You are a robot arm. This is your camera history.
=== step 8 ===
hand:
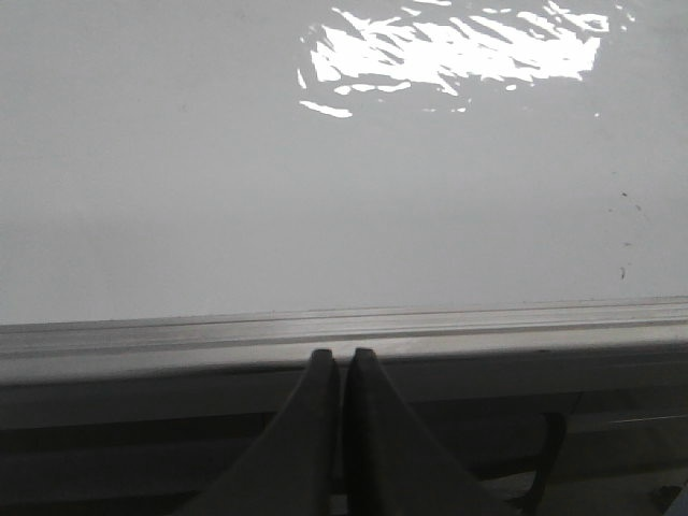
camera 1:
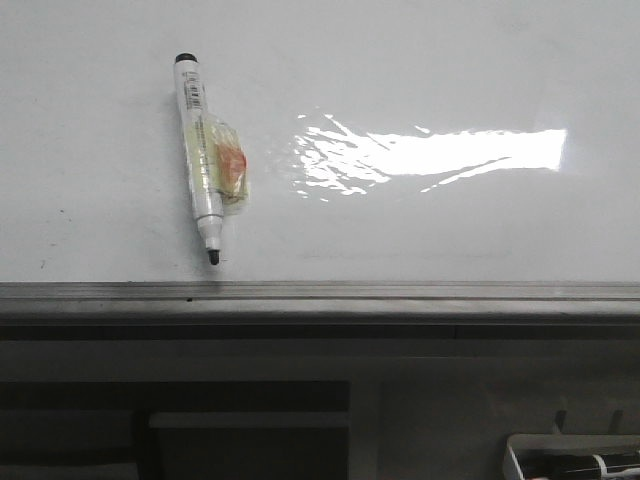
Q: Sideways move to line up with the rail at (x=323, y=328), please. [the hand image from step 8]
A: Looks like 0.6cm to the left.
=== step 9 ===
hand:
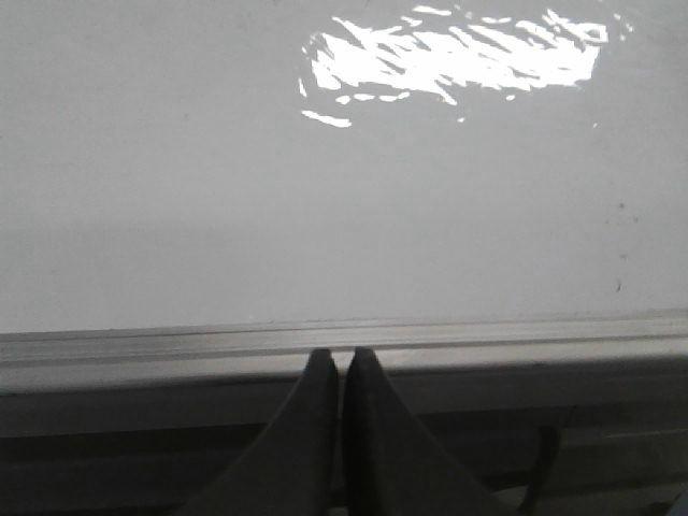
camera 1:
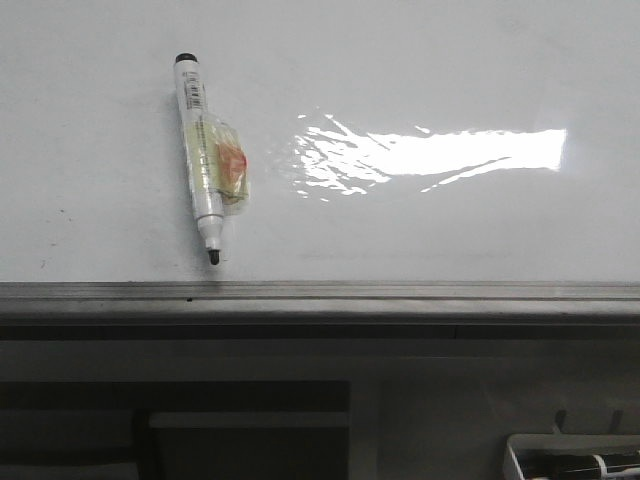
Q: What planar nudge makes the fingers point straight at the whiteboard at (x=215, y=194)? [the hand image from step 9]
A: 4.3cm to the left and 2.1cm up, then it's aligned.
